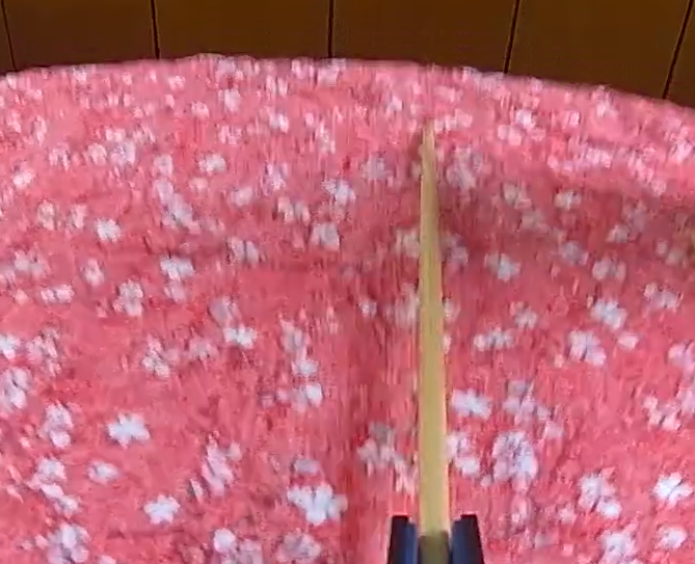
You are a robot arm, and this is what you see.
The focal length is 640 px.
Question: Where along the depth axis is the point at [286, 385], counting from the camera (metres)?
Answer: 0.171 metres

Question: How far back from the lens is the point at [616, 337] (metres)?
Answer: 0.186 metres

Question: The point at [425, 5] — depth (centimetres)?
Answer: 121.9 centimetres

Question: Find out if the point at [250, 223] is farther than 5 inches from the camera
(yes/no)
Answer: yes

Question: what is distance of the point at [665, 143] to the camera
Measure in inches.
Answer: 11.3 inches

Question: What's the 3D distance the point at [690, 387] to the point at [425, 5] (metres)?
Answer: 1.209 metres

